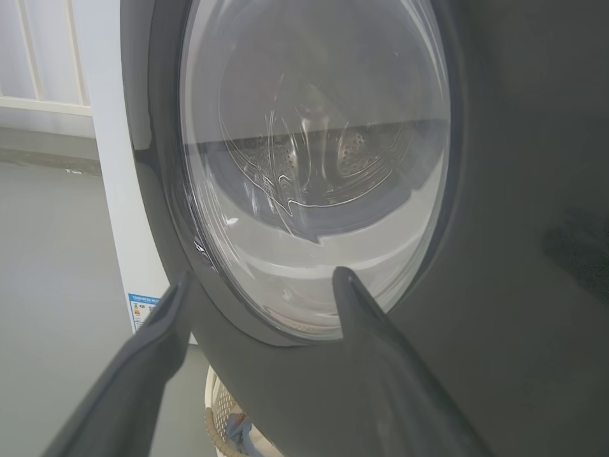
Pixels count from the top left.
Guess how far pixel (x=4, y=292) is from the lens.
63.9 cm or so.
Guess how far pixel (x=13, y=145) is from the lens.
115.6 cm or so.
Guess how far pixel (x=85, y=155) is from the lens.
121.4 cm or so.
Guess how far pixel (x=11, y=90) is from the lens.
110.5 cm or so.
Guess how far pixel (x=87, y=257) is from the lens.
80.0 cm or so.
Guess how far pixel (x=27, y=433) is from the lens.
41.9 cm or so.
